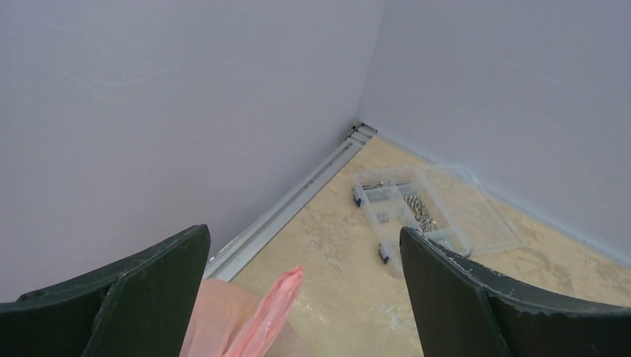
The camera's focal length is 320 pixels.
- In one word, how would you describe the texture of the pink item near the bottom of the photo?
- Crumpled
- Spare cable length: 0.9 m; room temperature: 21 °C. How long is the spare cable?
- 0.9 m
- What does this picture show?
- Two dark gripper fingers reach over a wooden surface with pale walls around it, where there is a clear plastic compartment box holding small metal pieces and a crumpled pink item.
- quick q: the parts box at (405, 212) under 120 centimetres from the cam?
- Yes.
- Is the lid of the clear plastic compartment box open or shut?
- It is open
- From the camera, how far is point (330, 49) (cm)?
- 51.1 centimetres.
- Which sits further from the lens, point (264, 253) or point (151, 256)?
- Point (264, 253).
